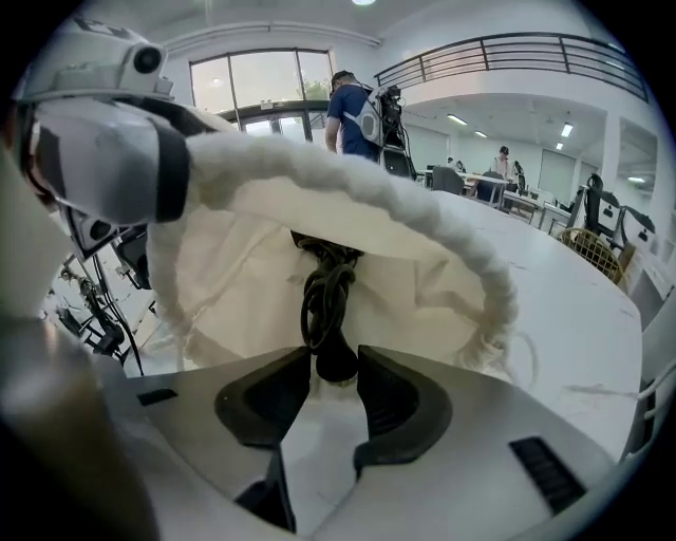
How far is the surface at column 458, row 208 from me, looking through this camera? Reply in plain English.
The estimated depth of the surface at column 458, row 208 from the camera is 35.7cm.
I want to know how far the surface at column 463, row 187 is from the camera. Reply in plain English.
Measured from the camera, the surface at column 463, row 187 is 139.4cm away.
